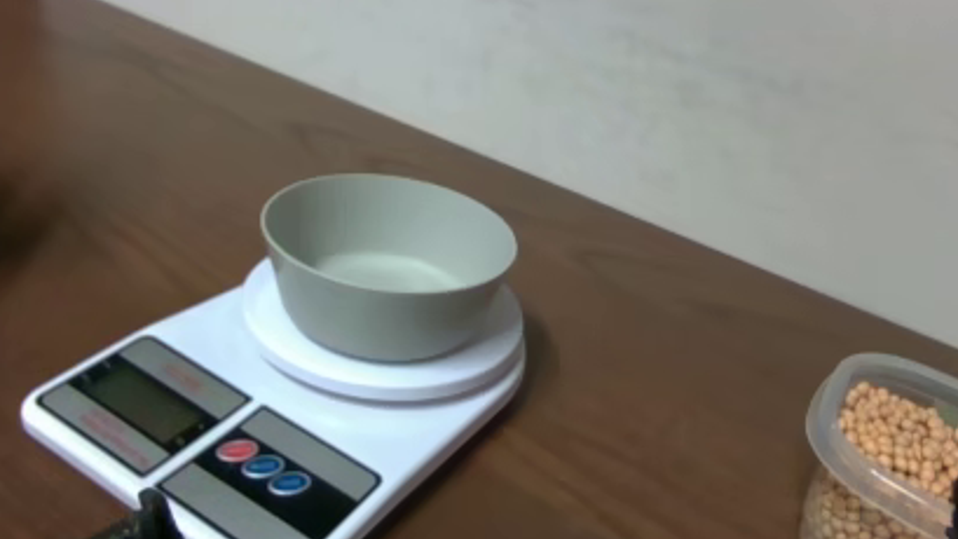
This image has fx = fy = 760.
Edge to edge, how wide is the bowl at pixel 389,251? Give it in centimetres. 10.9 centimetres
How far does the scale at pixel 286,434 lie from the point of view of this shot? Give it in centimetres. 32.1 centimetres
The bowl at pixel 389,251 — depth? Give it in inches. 16.3 inches
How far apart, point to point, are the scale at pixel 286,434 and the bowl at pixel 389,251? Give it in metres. 0.128 metres
